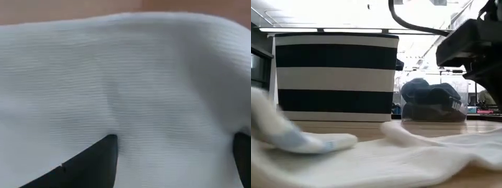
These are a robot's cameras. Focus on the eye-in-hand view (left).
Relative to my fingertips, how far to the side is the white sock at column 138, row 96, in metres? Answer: 0.019 left
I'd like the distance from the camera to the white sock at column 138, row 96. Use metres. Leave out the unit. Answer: 0.103
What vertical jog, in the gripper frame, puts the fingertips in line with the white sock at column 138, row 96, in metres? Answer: 0.022 up
